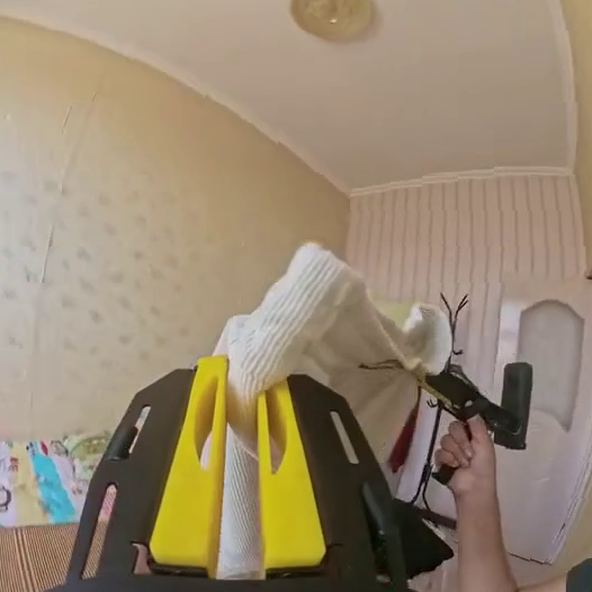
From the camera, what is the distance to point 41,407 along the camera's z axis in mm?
1336

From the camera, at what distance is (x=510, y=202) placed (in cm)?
250.3

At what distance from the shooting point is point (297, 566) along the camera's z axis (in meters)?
0.051

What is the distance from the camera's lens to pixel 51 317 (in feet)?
4.696

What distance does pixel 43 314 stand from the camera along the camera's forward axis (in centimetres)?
140.0

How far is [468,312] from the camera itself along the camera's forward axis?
254.5 cm

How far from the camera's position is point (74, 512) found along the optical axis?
2.535 ft

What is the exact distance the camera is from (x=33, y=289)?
1.357 metres

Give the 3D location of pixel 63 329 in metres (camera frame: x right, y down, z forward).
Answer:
(-1.303, 0.132, 1.482)

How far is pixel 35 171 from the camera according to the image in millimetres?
1336

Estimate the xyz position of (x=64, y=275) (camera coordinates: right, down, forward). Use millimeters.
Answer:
(-1279, -178, 1496)
